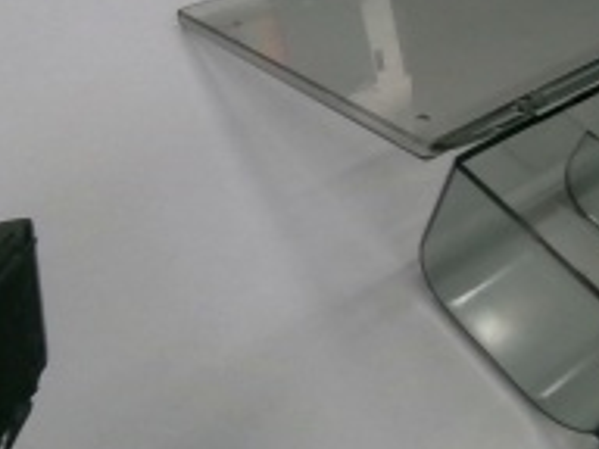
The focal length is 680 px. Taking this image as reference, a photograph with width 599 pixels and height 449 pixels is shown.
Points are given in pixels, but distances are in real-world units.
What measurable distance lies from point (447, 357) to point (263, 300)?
0.049 m

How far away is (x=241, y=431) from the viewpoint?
0.155m

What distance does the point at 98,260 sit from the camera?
0.176m

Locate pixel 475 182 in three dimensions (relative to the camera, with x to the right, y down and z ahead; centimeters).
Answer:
(3.8, -0.9, 15.1)

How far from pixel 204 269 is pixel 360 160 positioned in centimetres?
6.3

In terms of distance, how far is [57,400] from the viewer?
15.2 cm

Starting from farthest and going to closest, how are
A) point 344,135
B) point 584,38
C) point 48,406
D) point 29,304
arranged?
point 584,38 → point 344,135 → point 48,406 → point 29,304

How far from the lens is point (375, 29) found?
0.834 feet

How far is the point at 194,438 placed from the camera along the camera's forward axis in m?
0.152

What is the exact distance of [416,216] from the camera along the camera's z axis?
0.202 metres

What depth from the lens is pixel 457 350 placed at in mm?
176

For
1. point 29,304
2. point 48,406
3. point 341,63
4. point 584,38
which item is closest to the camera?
point 29,304

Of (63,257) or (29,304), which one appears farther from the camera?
(63,257)

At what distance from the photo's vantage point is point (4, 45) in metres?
0.221

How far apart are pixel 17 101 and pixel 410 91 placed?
13.0cm

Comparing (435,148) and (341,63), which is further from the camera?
(341,63)

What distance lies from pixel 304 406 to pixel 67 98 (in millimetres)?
122

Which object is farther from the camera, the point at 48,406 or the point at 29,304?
the point at 48,406

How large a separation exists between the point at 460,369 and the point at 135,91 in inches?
5.12

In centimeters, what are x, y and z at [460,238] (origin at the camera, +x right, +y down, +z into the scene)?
(3.8, 0.3, 16.4)

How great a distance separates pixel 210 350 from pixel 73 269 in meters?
0.042

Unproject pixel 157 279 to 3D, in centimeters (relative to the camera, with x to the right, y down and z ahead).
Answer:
(-3.7, 1.4, 17.5)

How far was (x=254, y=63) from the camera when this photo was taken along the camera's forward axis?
0.232 m
